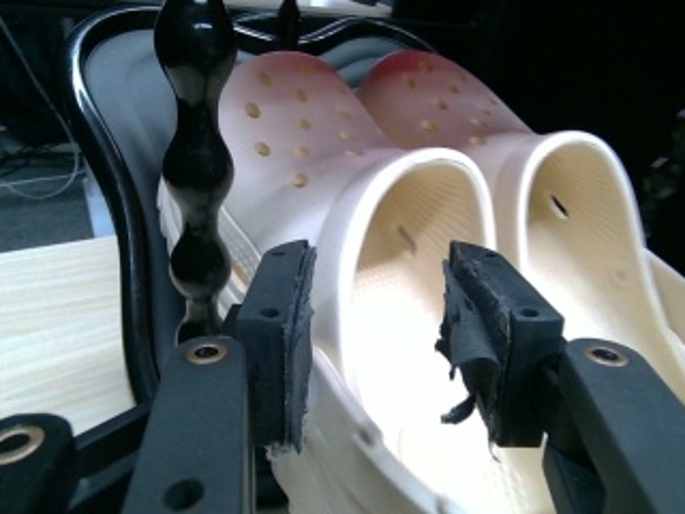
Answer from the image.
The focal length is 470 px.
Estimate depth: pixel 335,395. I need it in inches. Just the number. 4.5
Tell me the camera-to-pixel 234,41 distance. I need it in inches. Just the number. 3.8
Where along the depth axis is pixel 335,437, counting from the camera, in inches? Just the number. 4.6
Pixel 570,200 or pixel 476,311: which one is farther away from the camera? pixel 570,200
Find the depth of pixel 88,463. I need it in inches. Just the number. 2.4
